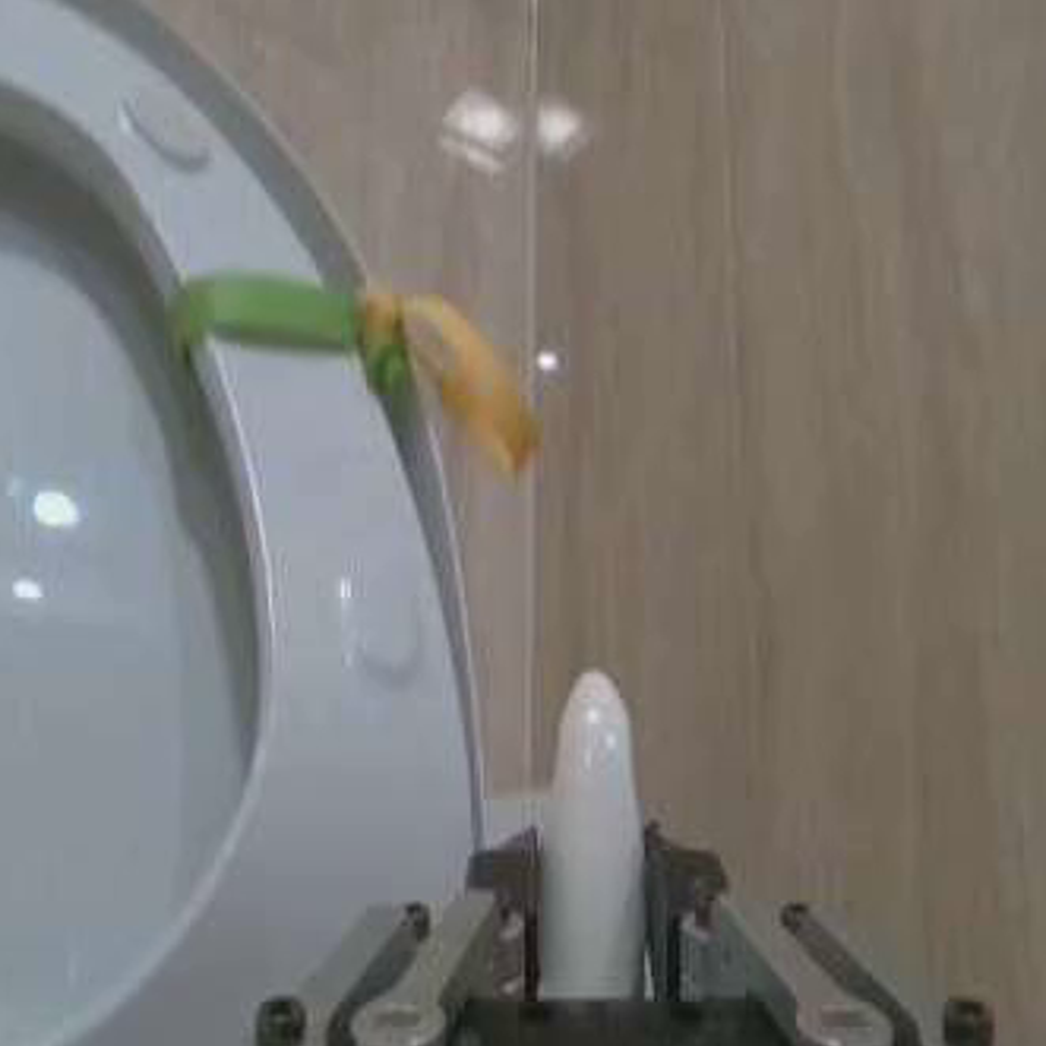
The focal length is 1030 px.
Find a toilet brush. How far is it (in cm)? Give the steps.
Pixel: (589, 861)
Opposite edges: (541, 835), (643, 835)
Size in pixels = 643 − 541 = 102 px
True size ≈ 1.9 cm
Depth = focal length × true size ÷ size in pixels = 1030 × 1.9 ÷ 102 = 19.2 cm
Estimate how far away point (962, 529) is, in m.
0.594
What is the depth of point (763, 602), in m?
0.711
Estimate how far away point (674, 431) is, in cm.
81.7
